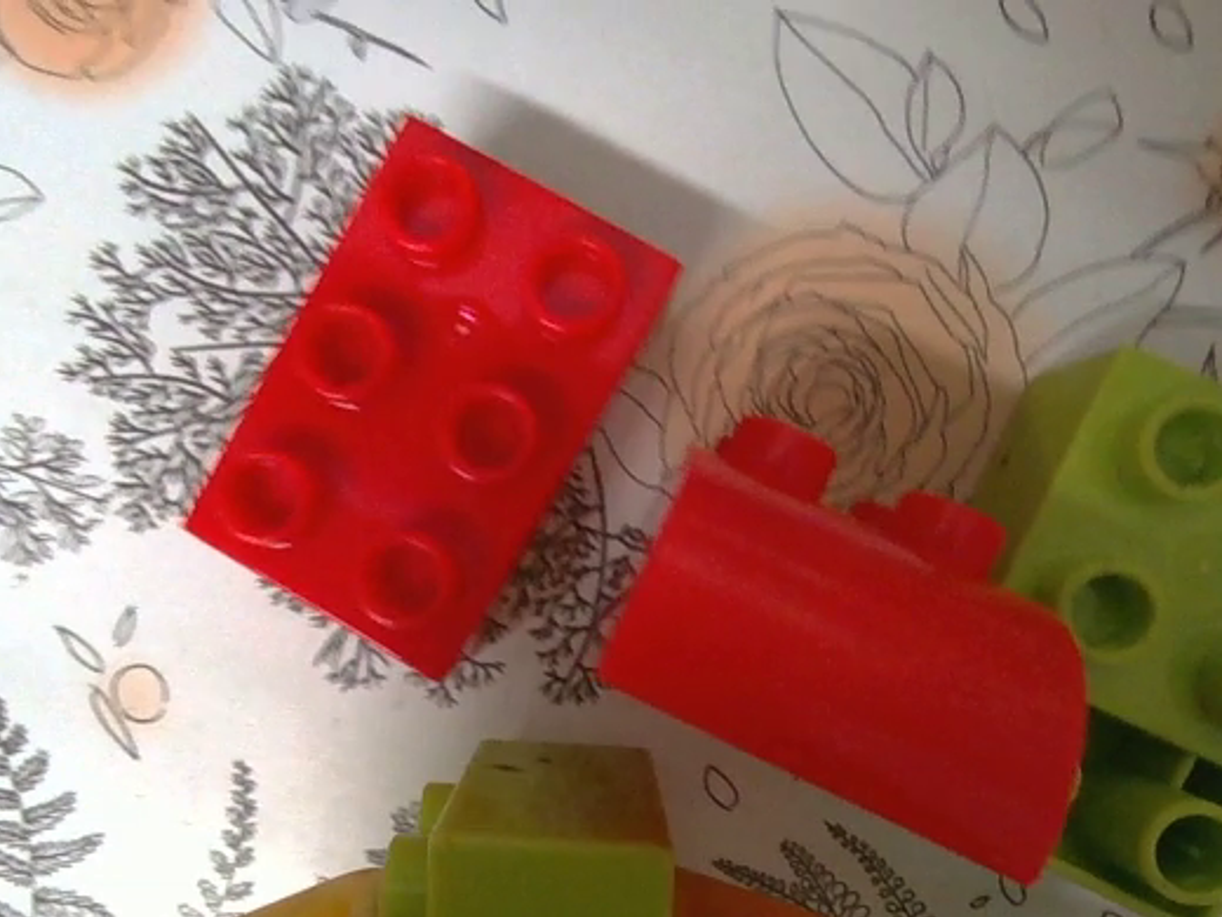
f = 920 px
Looking at this picture, how long is the six-stud red brick at pixel <431, 391> (mm)? Roughly is fine.
=> 47
I'm about to grab the six-stud red brick at pixel <431, 391>. How wide is it (mm)? Roughly is fine.
=> 31
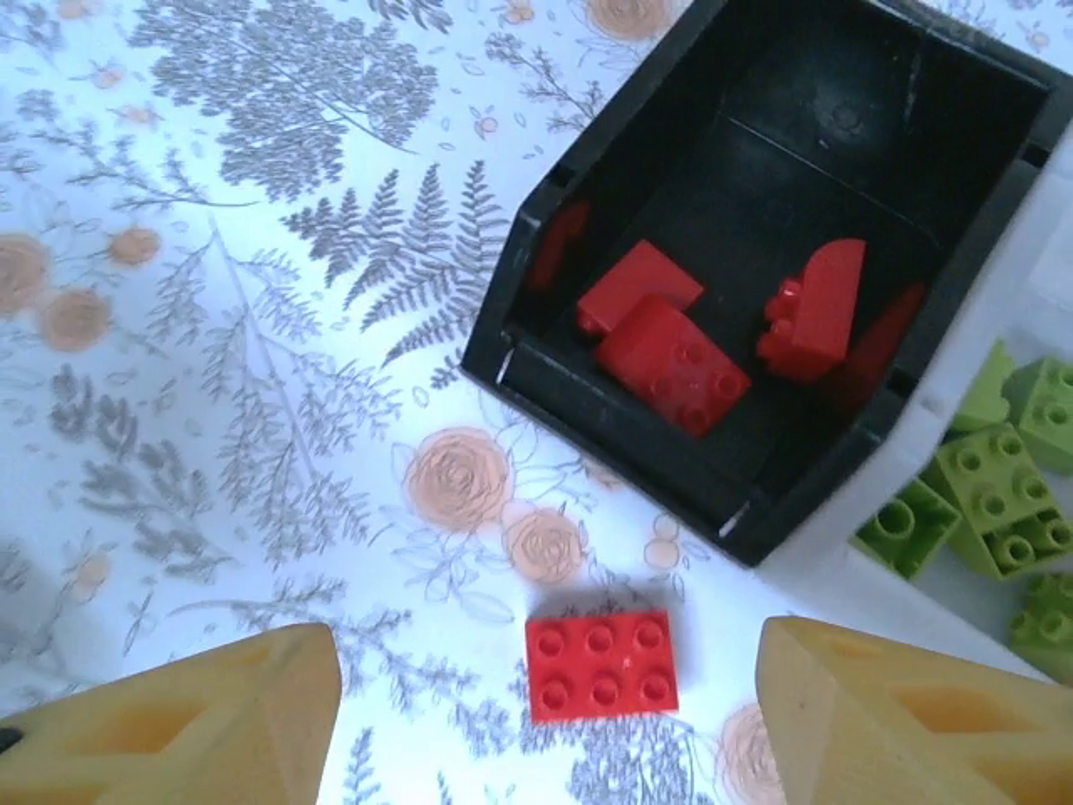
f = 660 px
Looking at this picture, how long is the lone red brick at pixel <602, 664> (mm)? Roughly is fine.
=> 48
I'm about to grab the lone red brick at pixel <602, 664>. How wide is it (mm)? Roughly is fine.
=> 32
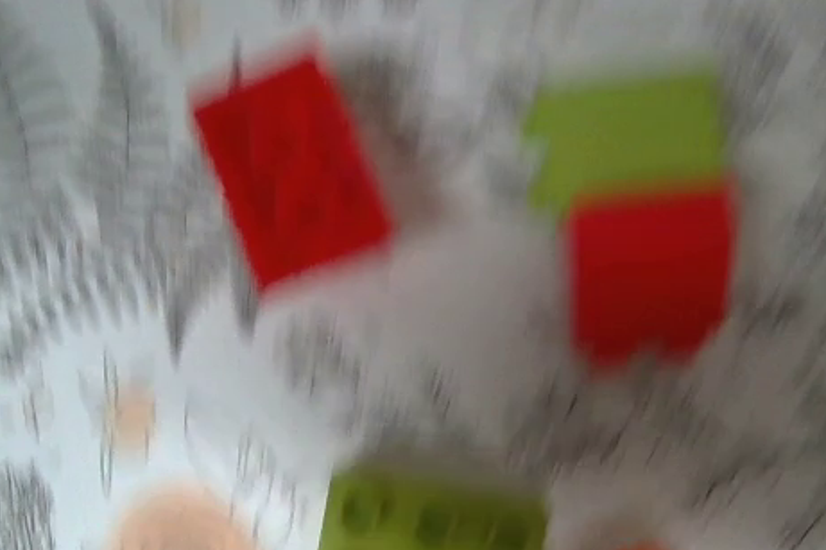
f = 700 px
Looking at this picture, how long is the red brick at pixel <292, 167> (mm)? Roughly is fine.
=> 45
I'm about to grab the red brick at pixel <292, 167>. How wide is it (mm)? Roughly is fine.
=> 32
